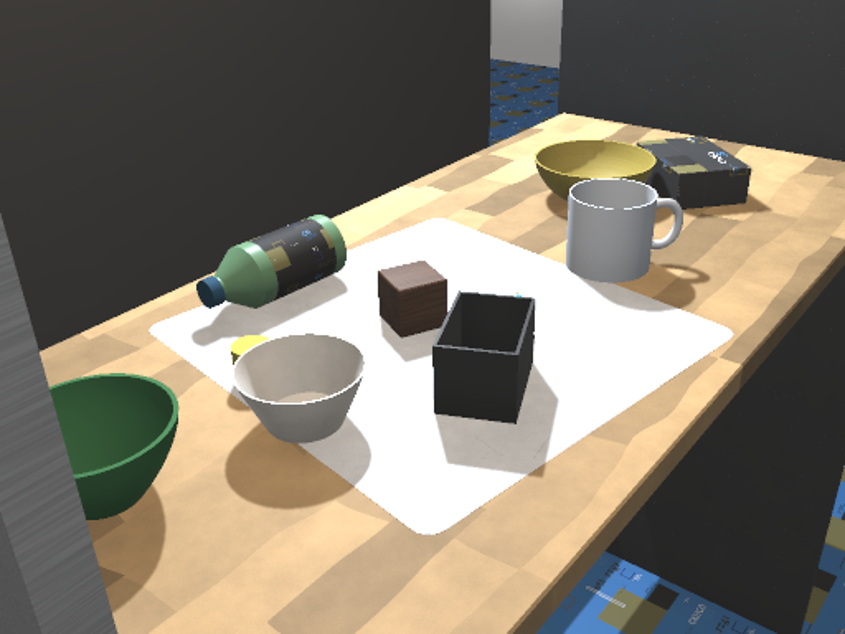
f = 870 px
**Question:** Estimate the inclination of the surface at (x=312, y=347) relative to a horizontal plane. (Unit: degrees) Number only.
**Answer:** 69

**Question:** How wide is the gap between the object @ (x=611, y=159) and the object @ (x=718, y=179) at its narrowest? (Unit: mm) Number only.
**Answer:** 9

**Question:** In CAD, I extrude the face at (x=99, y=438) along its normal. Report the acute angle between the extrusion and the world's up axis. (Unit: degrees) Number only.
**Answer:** 57

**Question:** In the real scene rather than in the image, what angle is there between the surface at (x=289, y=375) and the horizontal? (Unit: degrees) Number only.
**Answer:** 67

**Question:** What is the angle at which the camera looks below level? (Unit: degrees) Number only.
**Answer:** 29

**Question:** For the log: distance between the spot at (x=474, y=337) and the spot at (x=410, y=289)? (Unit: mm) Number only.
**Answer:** 78

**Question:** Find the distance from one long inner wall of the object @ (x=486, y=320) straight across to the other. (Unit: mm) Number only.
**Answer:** 64

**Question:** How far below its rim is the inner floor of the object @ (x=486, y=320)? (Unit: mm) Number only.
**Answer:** 64

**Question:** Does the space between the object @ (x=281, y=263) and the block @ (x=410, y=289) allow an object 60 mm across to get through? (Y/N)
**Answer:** Y

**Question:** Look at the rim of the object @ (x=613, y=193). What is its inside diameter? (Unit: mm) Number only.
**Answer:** 90

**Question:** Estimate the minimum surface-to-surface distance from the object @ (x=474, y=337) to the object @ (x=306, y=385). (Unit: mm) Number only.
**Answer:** 54

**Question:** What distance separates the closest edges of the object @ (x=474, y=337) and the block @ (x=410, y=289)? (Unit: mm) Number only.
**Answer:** 51

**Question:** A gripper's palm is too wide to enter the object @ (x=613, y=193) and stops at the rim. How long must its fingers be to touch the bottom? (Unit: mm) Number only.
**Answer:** 83

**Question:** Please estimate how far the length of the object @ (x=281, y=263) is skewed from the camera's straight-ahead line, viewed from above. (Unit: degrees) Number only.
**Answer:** 44

